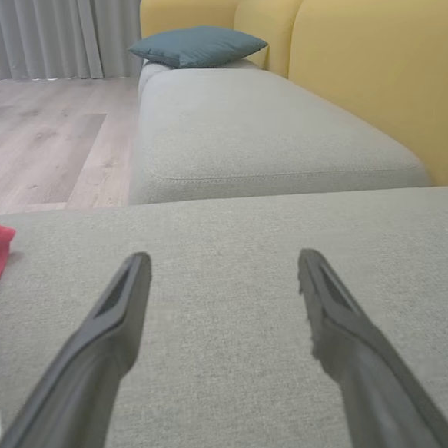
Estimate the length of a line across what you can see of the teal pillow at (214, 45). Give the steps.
True span ≈ 65.0 cm
Edge pixels: (129, 49), (266, 44)
Span in pixels = √((266 − 129)² + (49 − 44)²) = 137 px
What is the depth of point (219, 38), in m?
1.675
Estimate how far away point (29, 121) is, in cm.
216.6
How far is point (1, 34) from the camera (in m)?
3.200
